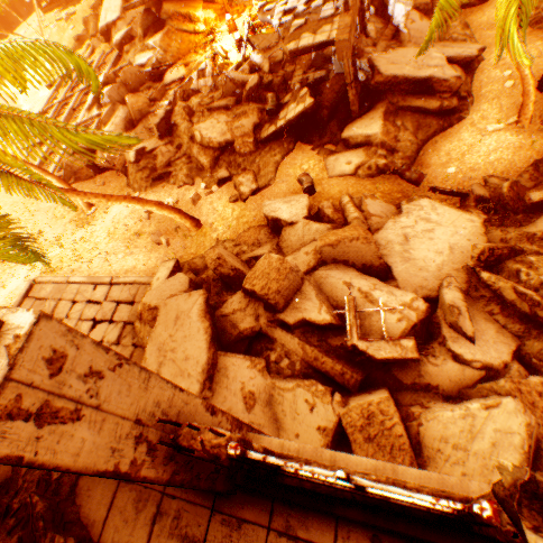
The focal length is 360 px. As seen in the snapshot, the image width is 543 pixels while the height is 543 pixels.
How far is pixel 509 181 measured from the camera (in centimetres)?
1125

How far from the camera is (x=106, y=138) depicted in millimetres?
7597

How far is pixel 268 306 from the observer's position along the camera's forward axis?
9.48 meters

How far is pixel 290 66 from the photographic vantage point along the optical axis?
58.6 ft

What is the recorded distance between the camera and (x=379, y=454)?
7.02m

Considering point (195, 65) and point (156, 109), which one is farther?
point (195, 65)

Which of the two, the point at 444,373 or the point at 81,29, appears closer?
the point at 444,373

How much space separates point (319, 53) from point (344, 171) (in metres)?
6.88

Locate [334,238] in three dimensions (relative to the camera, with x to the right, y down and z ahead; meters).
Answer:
(1.71, -0.93, 9.96)

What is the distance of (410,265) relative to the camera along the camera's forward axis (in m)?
10.2

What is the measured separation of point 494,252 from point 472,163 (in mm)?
5204

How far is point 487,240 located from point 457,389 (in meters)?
4.77

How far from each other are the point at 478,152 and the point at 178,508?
1429 centimetres

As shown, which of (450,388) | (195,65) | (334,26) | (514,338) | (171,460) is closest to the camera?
(171,460)

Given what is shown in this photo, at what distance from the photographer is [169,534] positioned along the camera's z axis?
11.1 feet

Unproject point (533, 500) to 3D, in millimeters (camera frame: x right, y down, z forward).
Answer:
(633, 555, 943)

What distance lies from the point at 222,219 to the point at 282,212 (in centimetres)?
309

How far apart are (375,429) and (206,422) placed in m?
5.24

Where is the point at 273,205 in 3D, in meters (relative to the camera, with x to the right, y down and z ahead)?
(0.03, -2.48, 13.32)

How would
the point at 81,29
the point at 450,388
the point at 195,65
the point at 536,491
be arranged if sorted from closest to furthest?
the point at 536,491 → the point at 450,388 → the point at 195,65 → the point at 81,29

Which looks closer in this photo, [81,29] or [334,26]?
[334,26]

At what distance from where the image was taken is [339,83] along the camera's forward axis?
1448 cm

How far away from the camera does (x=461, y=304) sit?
8800mm
